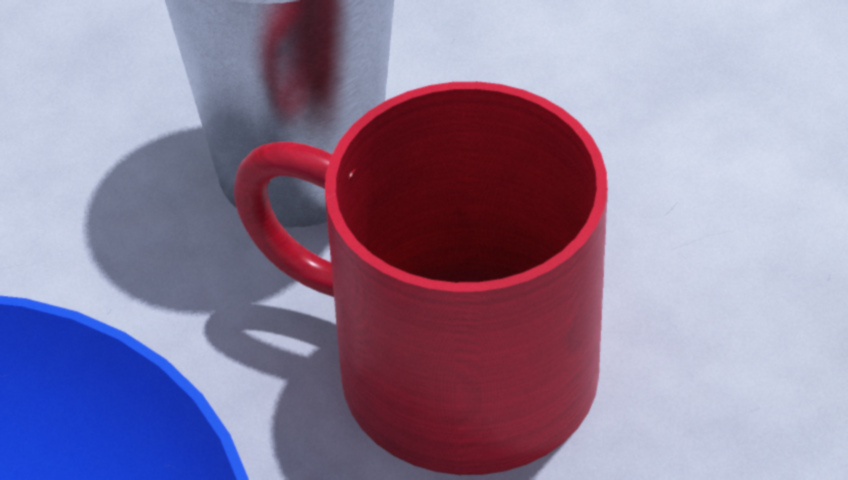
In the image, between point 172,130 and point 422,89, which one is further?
point 172,130

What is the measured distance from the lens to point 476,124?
0.692 m

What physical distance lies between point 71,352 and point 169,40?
17.9cm

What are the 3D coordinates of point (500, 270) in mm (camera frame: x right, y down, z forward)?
(24, 9, 740)

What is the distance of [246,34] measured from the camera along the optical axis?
68.2 centimetres

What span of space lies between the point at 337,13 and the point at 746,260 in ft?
0.519

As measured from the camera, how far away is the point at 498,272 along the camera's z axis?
0.740m

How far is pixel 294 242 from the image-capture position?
718 mm

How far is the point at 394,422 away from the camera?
687mm

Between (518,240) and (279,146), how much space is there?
0.086 meters

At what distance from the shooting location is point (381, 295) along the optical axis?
2.117ft

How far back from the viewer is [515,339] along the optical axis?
0.651 m

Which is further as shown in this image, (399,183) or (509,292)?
(399,183)

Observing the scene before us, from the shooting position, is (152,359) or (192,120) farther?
(192,120)

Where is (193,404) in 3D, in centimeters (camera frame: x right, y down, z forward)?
(-6.2, 4.5, 64.5)

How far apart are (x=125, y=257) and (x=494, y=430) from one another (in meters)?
0.145

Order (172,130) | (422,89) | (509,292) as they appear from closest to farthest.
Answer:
(509,292) < (422,89) < (172,130)

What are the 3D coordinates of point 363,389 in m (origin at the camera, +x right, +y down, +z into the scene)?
(-0.018, 0.043, 0.689)

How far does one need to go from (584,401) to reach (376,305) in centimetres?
8.4

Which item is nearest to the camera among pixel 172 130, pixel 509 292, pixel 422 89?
pixel 509 292

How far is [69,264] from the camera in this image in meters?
0.753

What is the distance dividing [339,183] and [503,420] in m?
0.082

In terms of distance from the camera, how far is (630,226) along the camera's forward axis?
2.482 feet
